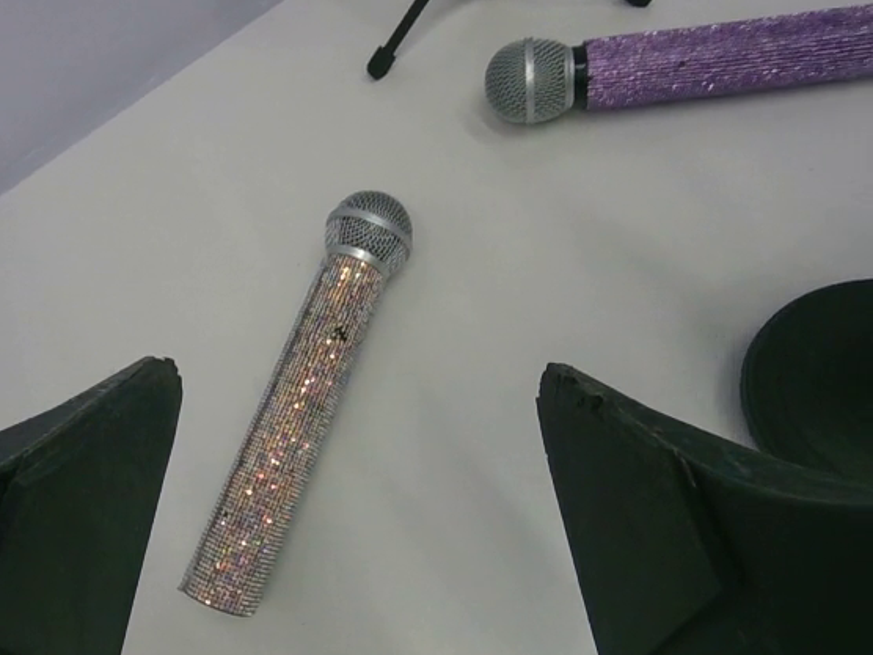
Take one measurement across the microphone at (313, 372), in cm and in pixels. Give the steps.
Real size: about 22.4 cm
Opposite edges: (218, 610), (386, 193)
Size in pixels = sqrt((386 - 218)^2 + (610 - 193)^2) = 450 px
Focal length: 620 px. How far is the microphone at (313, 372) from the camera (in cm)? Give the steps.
Distance = focal length * real size / size in pixels = 620 * 22.4 / 450 = 30.9 cm
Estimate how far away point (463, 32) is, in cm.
44.8
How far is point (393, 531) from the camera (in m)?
0.303
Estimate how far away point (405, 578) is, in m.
0.292
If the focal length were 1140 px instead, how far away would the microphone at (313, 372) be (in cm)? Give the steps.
Distance = focal length * real size / size in pixels = 1140 * 22.4 / 450 = 56.7 cm
